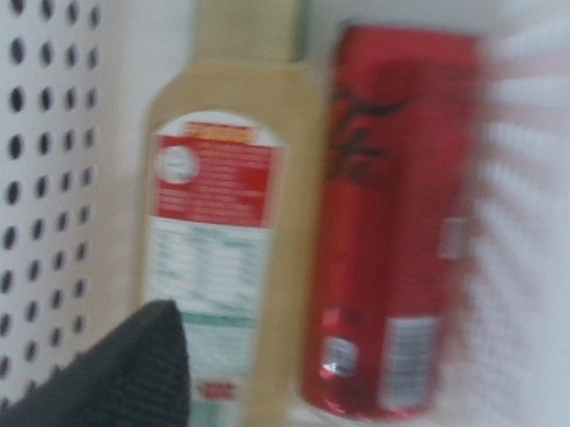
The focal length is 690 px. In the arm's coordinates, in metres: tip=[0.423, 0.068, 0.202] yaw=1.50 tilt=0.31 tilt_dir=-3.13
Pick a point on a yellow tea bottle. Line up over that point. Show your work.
Yellow tea bottle: at (222, 185)
Where the gripper would land: (404, 237)
Error right in the image: about -0.058 m
Error up in the image: about 0.023 m
Image right, in the arm's axes = (cos(yaw), sin(yaw)) = (cos(1.50), sin(1.50)) = (0.071, 0.997)
Image up, in the arm's axes = (-sin(yaw), cos(yaw)) = (-0.997, 0.071)
Move = error right * image right + error up * image up = -0.058 * (0.071, 0.997) + 0.023 * (-0.997, 0.071) = (-0.027, -0.056) m
Goal = tip + move = (0.423, 0.068) + (-0.027, -0.056) = (0.396, 0.012) m
Distance to move = sqrt((-0.027)^2 + (-0.056)^2) = 0.062 m
Lined up before the move (within 0.02 m)? 0.062 >= 0.02, so no
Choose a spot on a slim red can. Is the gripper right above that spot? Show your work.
Slim red can: at (396, 217)
Where the gripper would land: (404, 237)
Error right in the image: about -0.003 m
Error up in the image: about 0.008 m
Image right, in the arm's axes = (cos(yaw), sin(yaw)) = (cos(1.50), sin(1.50)) = (0.071, 0.997)
Image up, in the arm's axes = (-sin(yaw), cos(yaw)) = (-0.997, 0.071)
Move = error right * image right + error up * image up = -0.003 * (0.071, 0.997) + 0.008 * (-0.997, 0.071) = (-0.008, -0.002) m
Goal = tip + move = (0.423, 0.068) + (-0.008, -0.002) = (0.415, 0.066) m
Distance to move = sqrt((-0.008)^2 + (-0.002)^2) = 0.008 m
Lined up (within 0.02 m)? 0.008 < 0.02, so yes
